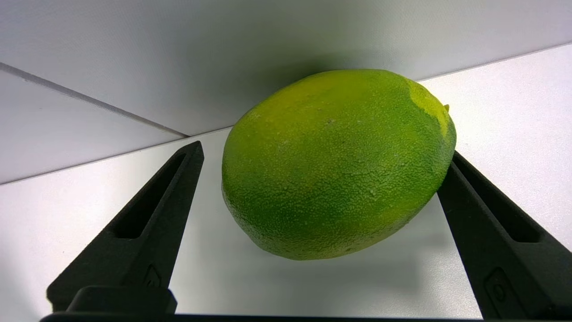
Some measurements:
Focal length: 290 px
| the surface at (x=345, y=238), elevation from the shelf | 64 mm |
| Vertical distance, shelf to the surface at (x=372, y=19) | 61 mm |
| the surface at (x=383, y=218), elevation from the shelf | 65 mm |
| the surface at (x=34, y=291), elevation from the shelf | 0 mm |
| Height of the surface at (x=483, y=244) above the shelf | 56 mm |
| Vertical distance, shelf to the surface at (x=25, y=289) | 0 mm |
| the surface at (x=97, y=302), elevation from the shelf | 101 mm |
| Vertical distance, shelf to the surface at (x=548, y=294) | 75 mm |
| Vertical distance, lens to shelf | 148 mm |
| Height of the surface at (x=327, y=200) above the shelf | 72 mm |
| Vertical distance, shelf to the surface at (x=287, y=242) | 65 mm |
